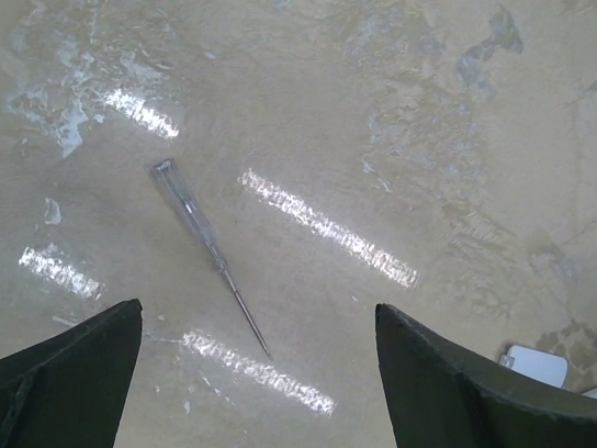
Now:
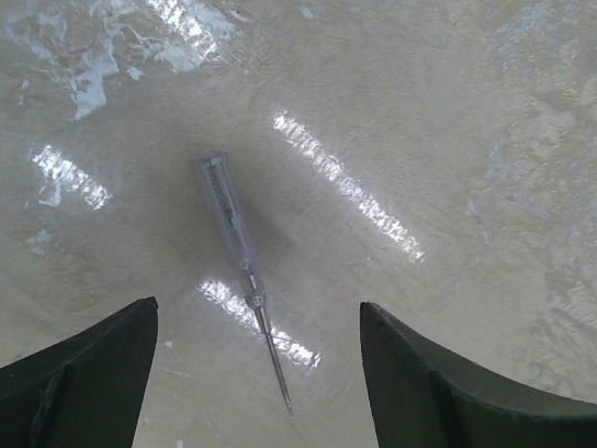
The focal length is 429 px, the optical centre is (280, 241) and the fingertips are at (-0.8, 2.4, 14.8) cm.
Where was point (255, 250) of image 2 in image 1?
[211, 228]
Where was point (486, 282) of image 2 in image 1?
[398, 222]
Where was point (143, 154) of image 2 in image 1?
[115, 173]
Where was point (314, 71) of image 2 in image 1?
[224, 93]
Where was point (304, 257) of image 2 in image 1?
[250, 227]
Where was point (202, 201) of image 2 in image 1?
[164, 199]
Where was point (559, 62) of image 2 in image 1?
[398, 52]
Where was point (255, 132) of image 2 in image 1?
[191, 142]
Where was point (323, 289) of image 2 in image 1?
[271, 249]
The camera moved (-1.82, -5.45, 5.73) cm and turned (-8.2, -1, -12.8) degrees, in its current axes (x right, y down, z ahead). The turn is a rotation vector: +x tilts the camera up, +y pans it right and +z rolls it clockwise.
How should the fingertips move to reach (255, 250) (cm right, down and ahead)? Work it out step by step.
Same point in image 1: (211, 228)
Lens distortion: small
Corrected for the turn = (211, 228) rotated by (8.2, 1, 12.8) degrees = (229, 152)
Disparity in y = 152 - 250 = -98 px
Pixels from centre = 152 - 241 = -89 px
Depth = (focal length * move down - pixels from centre * move ahead) / disparity = (429 * (-5.45) - (-89) * 5.73) / (-98) = (-2338.05 - (-509.97)) / (-98) = -1828.08 / (-98) = 18.7 cm
Right of the camera = (x - centre x) * depth / focal length = (255 - 280) * 18.7 / 429 = -1.1 cm
Down from the camera = (y - centre y) * depth / focal length = (250 - 241) * 18.7 / 429 = 0.4 cm
Offset = (right, down, depth) - fingertips = (-1.1, 0.4, 18.7) - (-0.8, 2.4, 14.8) = (-0.3, -2.0, 3.9) cm
Is that point where the fingertips would close? no
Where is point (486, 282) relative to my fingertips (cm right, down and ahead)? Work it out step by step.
Same point in image 1: (398, 222)
Lens distortion: small
Corrected for the turn = (398, 222) rotated by (8.2, 1, 12.8) degrees = (416, 188)
Disparity in y = 188 - 282 = -94 px
Pixels from centre = 188 - 241 = -53 px
Depth = (focal length * move down - pixels from centre * move ahead) / disparity = (429 * (-5.45) - (-53) * 5.73) / (-94) = (-2338.05 - (-303.69)) / (-94) = -2034.36 / (-94) = 21.6 cm
Right of the camera = (x - centre x) * depth / focal length = (486 - 280) * 21.6 / 429 = 10.4 cm
Down from the camera = (y - centre y) * depth / focal length = (282 - 241) * 21.6 / 429 = 2.1 cm
Offset = (right, down, depth) - fingertips = (10.4, 2.1, 21.6) - (-0.8, 2.4, 14.8) = (11.2, -0.3, 6.8) cm
Is that point where the fingertips would close? no
